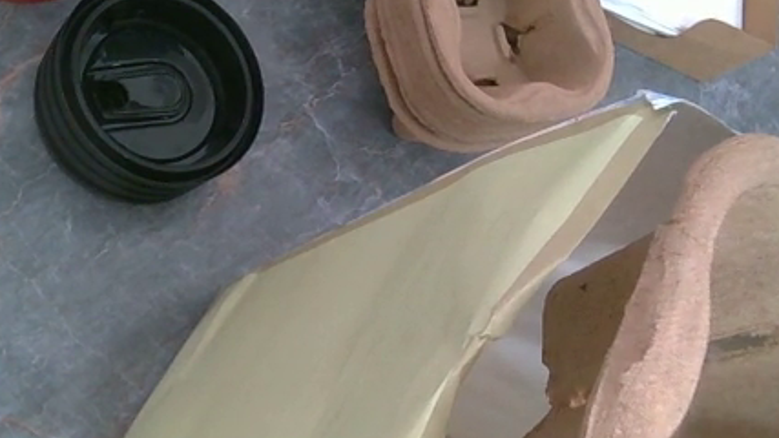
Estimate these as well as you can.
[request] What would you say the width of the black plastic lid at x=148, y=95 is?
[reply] 8.8 centimetres.
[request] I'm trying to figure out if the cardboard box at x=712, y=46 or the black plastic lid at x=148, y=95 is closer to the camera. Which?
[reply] The black plastic lid.
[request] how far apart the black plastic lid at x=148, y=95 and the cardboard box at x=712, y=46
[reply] 37.7 centimetres.
